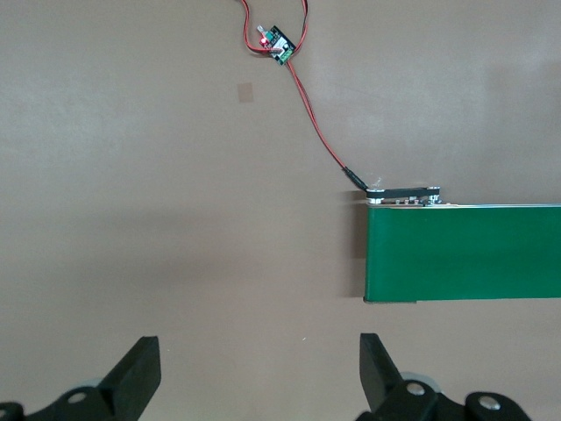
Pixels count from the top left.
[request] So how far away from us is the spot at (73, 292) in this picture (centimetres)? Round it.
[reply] 60 cm
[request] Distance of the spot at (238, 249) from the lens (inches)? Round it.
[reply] 23 in
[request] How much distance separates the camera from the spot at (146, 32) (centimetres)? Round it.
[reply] 52 cm
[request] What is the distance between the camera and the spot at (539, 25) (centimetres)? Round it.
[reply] 53 cm
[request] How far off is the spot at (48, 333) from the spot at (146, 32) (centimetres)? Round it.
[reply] 55 cm
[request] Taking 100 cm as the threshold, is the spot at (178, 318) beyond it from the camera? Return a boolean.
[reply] False
